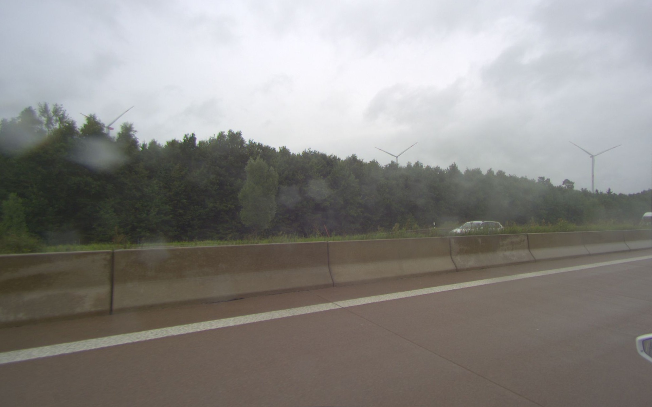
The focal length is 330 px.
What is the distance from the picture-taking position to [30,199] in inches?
1551

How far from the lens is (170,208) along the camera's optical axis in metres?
48.6

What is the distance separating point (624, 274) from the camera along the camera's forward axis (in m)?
7.98

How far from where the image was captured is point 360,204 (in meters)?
66.3

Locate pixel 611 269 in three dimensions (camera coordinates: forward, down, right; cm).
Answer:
(820, 150, 695)

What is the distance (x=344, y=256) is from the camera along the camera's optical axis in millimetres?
6639

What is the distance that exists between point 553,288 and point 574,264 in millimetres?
3884

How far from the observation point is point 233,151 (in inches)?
2154

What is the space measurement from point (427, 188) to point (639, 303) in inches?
2860

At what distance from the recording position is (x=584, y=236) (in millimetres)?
11909

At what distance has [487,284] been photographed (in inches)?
262

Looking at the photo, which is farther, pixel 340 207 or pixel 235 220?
pixel 340 207

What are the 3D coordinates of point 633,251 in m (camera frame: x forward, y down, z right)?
(12.44, 1.62, 11.37)

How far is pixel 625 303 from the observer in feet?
17.9

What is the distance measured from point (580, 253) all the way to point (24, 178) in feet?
176

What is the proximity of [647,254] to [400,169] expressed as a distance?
209ft

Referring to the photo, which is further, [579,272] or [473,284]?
[579,272]

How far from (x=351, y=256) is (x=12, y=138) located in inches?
2516

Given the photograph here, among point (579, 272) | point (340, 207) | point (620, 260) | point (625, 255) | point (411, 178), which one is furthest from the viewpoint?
point (411, 178)

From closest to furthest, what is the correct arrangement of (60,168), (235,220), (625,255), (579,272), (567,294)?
(567,294) < (579,272) < (625,255) < (60,168) < (235,220)

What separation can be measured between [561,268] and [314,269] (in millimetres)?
6703

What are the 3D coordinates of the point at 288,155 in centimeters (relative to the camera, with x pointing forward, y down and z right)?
(5937, -857, -710)
